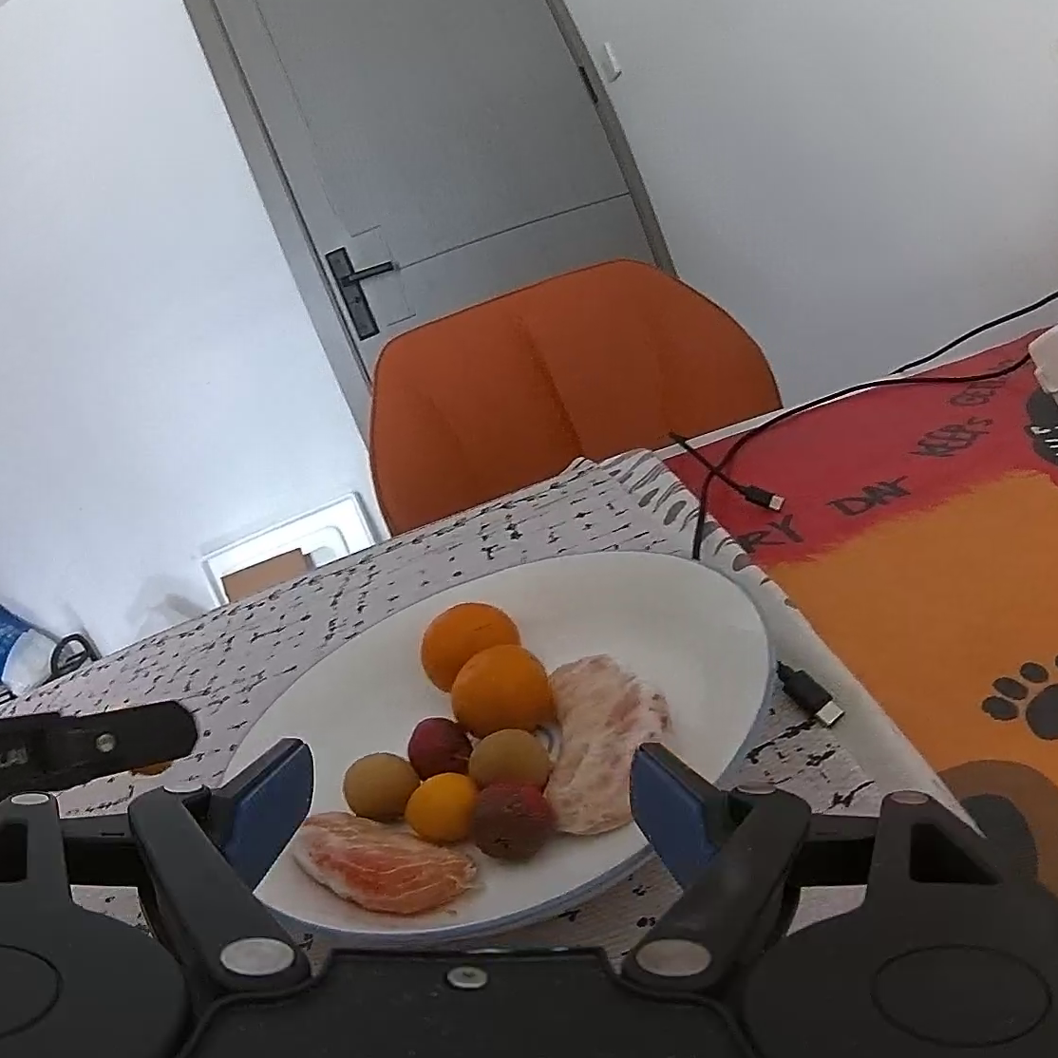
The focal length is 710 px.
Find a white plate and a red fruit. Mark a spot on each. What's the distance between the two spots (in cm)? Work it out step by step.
White plate: pixel (671, 618), depth ≈ 25.9 cm
Red fruit: pixel (513, 820), depth ≈ 20.1 cm
Offset in the image plane ≈ 8.5 cm
Depth offset = 25.9 − 20.1 = 5.8 cm
Total distance = √(offset in the image plane² + depth offset²) = √(8.5² + 5.8²) = 10.3 cm
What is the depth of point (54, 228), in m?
1.458
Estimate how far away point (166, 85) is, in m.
1.346
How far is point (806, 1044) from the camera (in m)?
0.041
